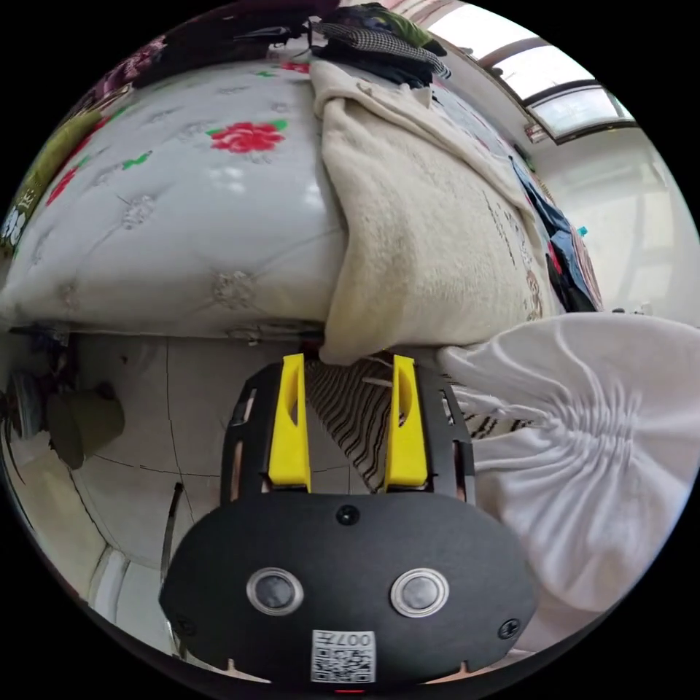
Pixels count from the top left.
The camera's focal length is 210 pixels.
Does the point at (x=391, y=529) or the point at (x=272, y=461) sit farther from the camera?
The point at (x=272, y=461).

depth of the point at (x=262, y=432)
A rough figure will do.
7 cm.

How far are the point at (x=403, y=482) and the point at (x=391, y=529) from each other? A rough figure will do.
2 cm.

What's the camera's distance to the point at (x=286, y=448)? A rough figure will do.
7 cm.

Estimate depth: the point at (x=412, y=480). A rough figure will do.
6 cm.

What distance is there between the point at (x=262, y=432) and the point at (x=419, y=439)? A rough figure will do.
6 cm.

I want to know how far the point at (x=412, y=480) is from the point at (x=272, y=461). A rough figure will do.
5 cm.

